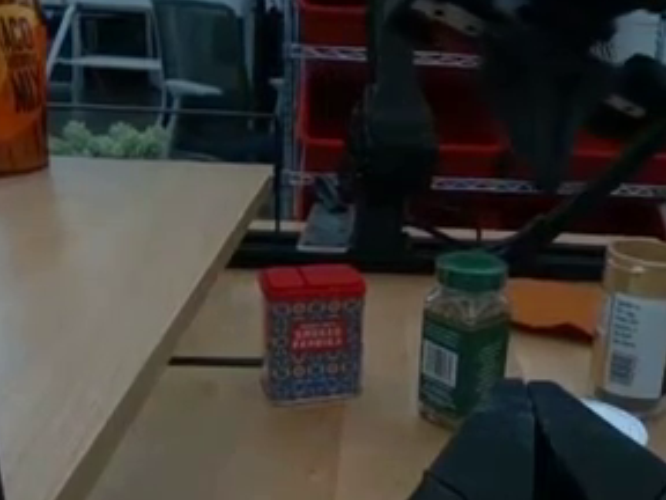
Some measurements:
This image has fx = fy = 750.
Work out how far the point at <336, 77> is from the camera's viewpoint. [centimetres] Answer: Roughly 205.7 centimetres.
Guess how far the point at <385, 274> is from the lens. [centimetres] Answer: I'd estimate 77.1 centimetres.
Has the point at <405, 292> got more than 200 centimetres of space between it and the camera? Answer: no
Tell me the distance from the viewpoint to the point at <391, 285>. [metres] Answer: It's about 0.733 metres away.
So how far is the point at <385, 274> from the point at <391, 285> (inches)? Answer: About 1.6 inches, straight-line.
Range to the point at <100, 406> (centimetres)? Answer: Looks like 21.2 centimetres.
